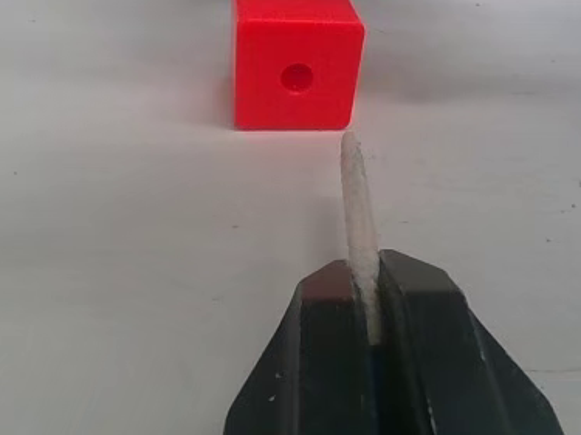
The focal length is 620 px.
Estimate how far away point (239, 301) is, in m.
0.108
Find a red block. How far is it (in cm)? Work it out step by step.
Pixel: (299, 28)
Edge pixels: (234, 51), (361, 51)
Span in pixels = 361 - 234 = 127 px
Real span ≈ 2.8 cm
Distance = focal length · real span / span in pixels = 620 · 2.8 / 127 = 13.7 cm
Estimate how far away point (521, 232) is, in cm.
12.9
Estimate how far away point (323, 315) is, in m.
0.074
